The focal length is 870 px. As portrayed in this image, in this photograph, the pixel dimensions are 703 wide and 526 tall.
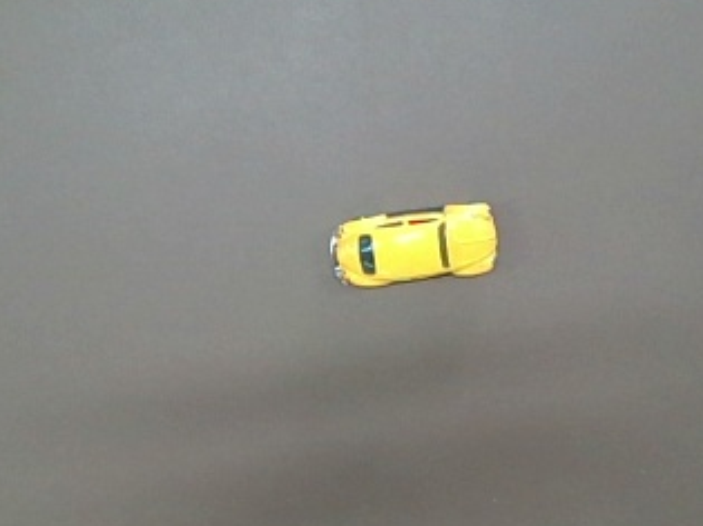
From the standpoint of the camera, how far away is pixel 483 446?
606 mm

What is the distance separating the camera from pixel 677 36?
57.2cm

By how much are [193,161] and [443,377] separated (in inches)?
8.87

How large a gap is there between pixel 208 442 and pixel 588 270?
0.946 ft

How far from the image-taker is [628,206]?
1.922 ft

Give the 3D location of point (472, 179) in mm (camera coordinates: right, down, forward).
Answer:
(81, -56, 583)

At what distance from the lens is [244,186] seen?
0.581 metres

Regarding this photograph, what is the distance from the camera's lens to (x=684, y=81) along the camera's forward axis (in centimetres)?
57.6

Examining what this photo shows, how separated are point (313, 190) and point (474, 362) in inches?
6.38

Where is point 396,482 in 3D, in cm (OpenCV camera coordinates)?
(3.2, 15.6, 60.8)

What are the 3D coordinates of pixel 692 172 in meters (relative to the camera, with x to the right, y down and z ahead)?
(0.229, -0.060, 0.583)

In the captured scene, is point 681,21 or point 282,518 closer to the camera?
point 681,21

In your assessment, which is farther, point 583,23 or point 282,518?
point 282,518

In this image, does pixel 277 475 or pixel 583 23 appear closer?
pixel 583 23

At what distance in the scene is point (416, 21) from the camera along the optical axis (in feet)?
1.867

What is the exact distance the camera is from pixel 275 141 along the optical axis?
0.578 m

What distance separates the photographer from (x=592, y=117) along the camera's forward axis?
1.897 ft

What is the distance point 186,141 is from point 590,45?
27.3cm

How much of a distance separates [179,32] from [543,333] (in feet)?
1.037

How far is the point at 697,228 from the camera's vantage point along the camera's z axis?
0.588 metres
